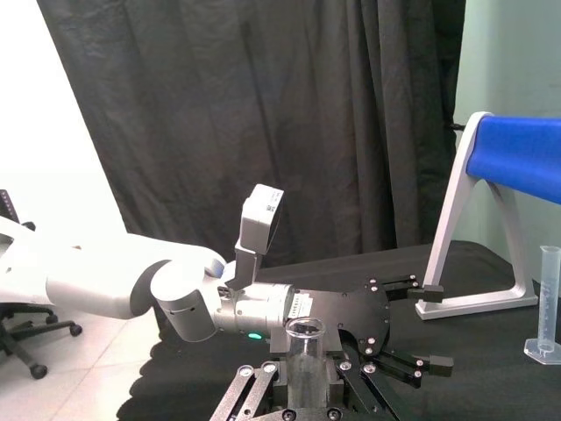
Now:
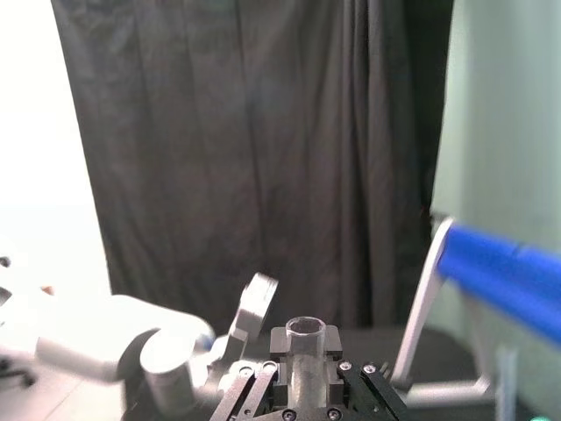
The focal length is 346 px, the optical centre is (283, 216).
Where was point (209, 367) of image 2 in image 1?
[220, 290]
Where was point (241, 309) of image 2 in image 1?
[243, 218]
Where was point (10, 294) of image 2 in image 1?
[11, 240]
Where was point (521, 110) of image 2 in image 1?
out of view
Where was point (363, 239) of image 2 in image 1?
[380, 159]
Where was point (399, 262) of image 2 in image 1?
[420, 179]
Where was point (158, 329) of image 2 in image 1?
[166, 261]
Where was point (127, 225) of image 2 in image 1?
[136, 175]
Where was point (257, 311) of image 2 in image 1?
[262, 220]
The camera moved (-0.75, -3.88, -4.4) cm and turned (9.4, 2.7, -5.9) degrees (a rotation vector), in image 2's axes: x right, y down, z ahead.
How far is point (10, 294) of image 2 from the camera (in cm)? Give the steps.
Same point in image 1: (11, 240)
Lens distortion: small
With the camera's turn undone = (11, 240) rotated by (-9.4, -2.7, 5.9) degrees = (-26, 269)
Shift in x = -26 - 10 = -36 px
Pixels from centre = -26 - 283 = -309 px
Depth = (focal length * move right - pixels from centre * move ahead) / shift = (346 * (-0.75) - (-309) * (-4.4)) / (-36) = (-259.5 - 1359.6) / (-36) = -1619.1 / (-36) = 45.0 cm
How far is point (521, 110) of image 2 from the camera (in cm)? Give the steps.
Same point in image 1: out of view, so can't triangulate
Estimated depth ≈ 84.4 cm
